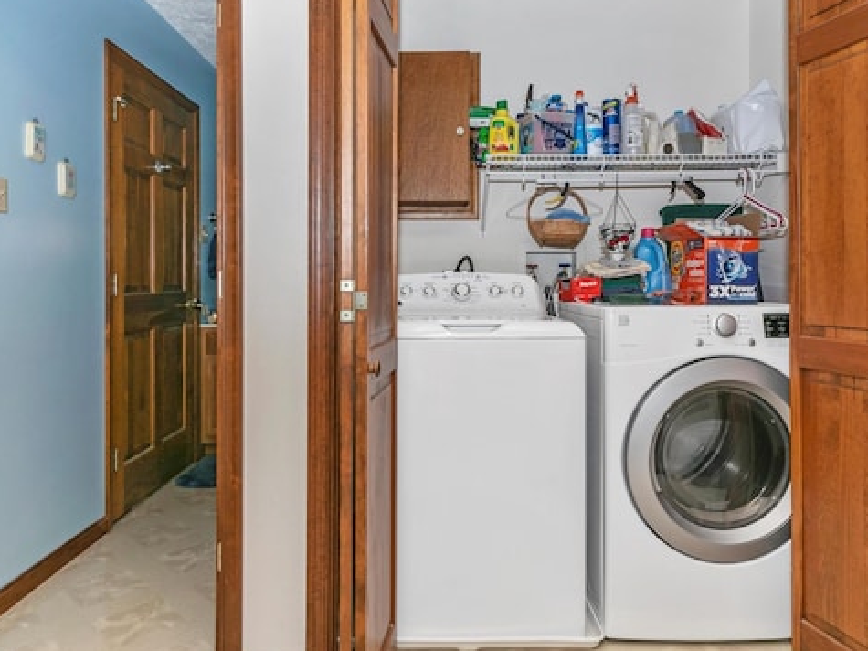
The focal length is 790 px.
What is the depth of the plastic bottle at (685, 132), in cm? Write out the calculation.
Edges: (683, 110), (690, 154)
Physical span ≈ 16.9 cm
Span in pixels = √((690 − 683)² + (154 − 110)²) = 45 px
Distance from the camera = focal length × physical span ÷ span in pixels = 790 × 16.9 ÷ 45 = 296.7 cm
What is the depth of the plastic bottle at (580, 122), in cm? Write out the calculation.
Edges: (580, 90), (580, 154)
Physical span ≈ 24.4 cm
Span in pixels = 154 − 90 = 64 px
Distance from the camera = focal length × physical span ÷ span in pixels = 790 × 24.4 ÷ 64 = 301.2 cm
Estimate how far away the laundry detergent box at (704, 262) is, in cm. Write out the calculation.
Edges: (660, 238), (759, 238)
Physical span ≈ 30.9 cm
Span in pixels = 759 − 660 = 99 px
Distance from the camera = focal length × physical span ÷ span in pixels = 790 × 30.9 ÷ 99 = 246.6 cm
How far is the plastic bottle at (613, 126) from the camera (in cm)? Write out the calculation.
Edges: (611, 97), (613, 154)
Physical span ≈ 21.5 cm
Span in pixels = √((613 − 611)² + (154 − 97)²) = 57 px
Distance from the camera = focal length × physical span ÷ span in pixels = 790 × 21.5 ÷ 57 = 298.0 cm
